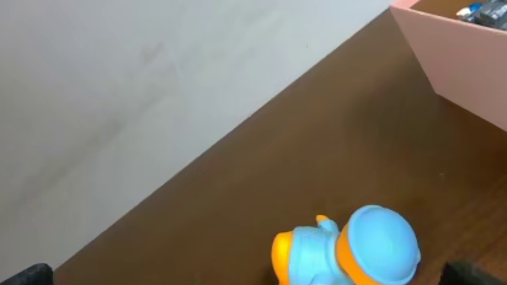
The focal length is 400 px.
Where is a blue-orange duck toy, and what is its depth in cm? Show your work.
Pixel: (329, 259)
Edge pixels: (275, 271), (416, 241)
Size in pixels = sqrt((416 - 275)^2 + (271 - 241)^2) = 144 px
Physical size ≈ 10.1 cm
Depth = focal length * physical size / size in pixels = 400 * 10.1 / 144 = 28.1 cm
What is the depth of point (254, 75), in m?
0.615
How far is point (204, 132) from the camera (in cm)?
63.8
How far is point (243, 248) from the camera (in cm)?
40.7
